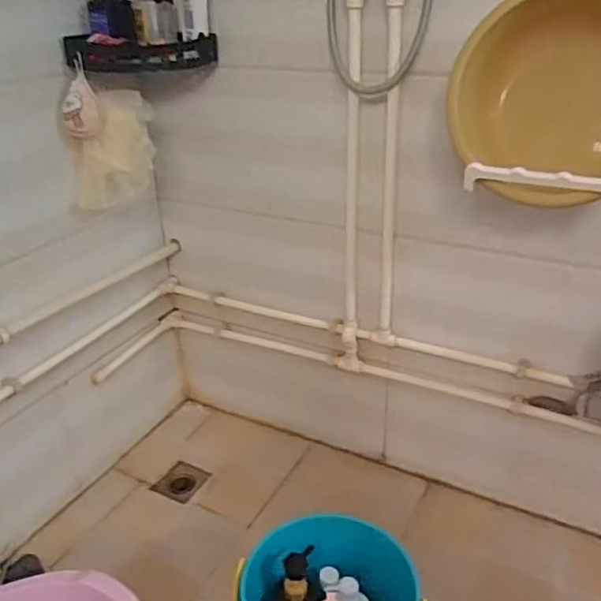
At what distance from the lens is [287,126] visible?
47.99 inches

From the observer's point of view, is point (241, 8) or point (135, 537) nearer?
point (241, 8)

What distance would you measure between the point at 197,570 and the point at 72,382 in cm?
46.7

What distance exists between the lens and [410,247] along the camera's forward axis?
3.779 feet

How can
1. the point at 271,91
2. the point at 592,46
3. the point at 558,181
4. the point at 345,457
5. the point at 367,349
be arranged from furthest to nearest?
the point at 345,457
the point at 367,349
the point at 271,91
the point at 592,46
the point at 558,181

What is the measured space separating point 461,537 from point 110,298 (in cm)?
90.6

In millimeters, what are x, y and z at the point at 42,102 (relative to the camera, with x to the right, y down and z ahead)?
(-490, -375, 1132)

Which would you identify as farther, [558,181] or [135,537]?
[135,537]

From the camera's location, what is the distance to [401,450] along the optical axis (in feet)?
4.554

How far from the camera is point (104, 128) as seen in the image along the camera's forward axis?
1.126 meters

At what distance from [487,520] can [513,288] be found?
1.666 feet

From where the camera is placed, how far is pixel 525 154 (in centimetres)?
95.1

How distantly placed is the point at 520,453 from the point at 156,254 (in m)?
0.948

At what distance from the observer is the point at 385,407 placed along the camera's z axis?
1.365m

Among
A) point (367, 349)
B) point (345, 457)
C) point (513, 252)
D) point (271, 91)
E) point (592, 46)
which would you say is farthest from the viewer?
point (345, 457)

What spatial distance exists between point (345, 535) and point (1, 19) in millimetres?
1030

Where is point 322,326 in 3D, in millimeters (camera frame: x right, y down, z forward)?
(47, 55, 1288)

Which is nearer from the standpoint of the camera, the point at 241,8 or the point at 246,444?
the point at 241,8

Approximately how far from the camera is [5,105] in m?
1.075

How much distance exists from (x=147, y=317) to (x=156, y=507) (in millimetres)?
446

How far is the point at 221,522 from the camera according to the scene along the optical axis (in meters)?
1.303

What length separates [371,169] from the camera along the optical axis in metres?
1.113

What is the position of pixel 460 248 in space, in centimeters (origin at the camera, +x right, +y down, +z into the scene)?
(29.7, -9.6, 111.1)
